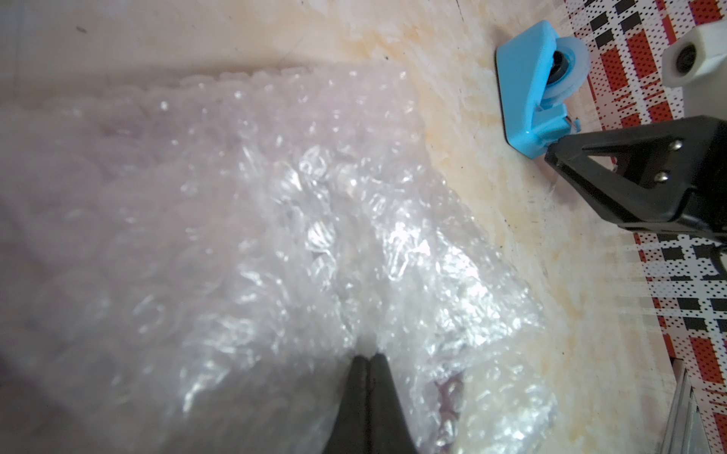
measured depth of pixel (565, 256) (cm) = 24
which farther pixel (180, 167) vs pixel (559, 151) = pixel (559, 151)
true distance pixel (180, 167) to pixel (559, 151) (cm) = 25
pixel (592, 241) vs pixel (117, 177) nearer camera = pixel (117, 177)
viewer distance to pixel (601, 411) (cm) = 23
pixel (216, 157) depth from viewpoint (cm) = 8
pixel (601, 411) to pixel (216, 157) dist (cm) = 34
